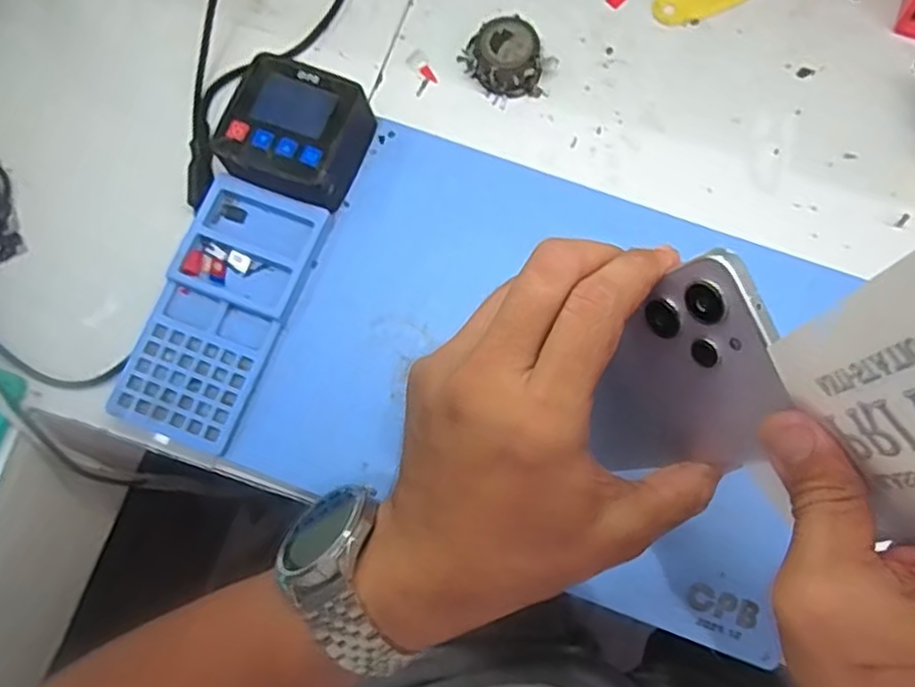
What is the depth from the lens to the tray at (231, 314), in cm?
38.5
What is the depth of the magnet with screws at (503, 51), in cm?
41.0
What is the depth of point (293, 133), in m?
0.371
